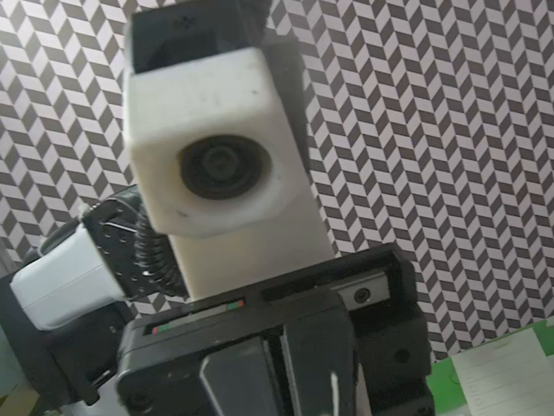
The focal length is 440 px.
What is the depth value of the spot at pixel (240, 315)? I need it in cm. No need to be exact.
14 centimeters

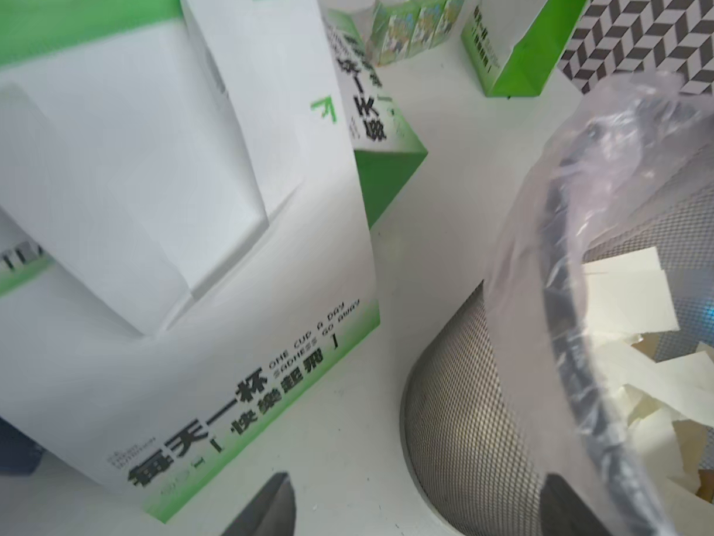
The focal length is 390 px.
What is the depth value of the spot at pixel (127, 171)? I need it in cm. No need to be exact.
18 centimeters

